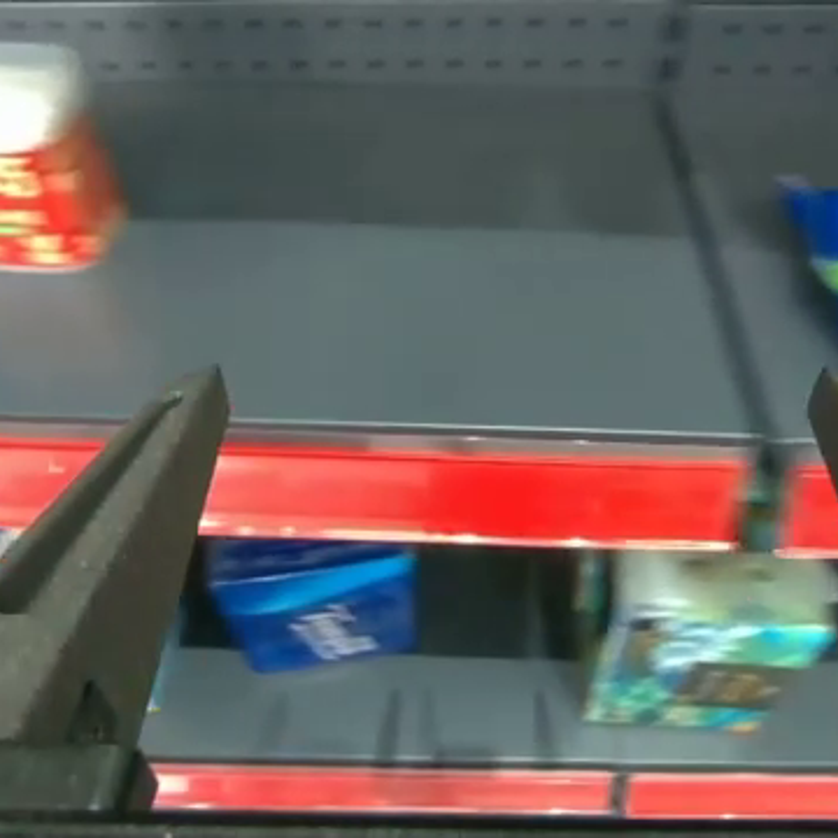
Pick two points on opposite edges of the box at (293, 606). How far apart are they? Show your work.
Real span ≈ 14.9 cm
Opposite edges: (219, 606), (413, 606)
Apparent span = 413 − 219 = 194 px
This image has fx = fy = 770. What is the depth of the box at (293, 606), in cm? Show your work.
Distance = focal length × real span / apparent span = 770 × 14.9 / 194 = 59.1 cm
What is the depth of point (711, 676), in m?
0.548
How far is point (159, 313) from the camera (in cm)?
34.6
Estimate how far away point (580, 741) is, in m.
0.628
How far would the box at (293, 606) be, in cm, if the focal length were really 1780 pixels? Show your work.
Distance = focal length × real span / apparent span = 1780 × 14.9 / 194 = 136.7 cm
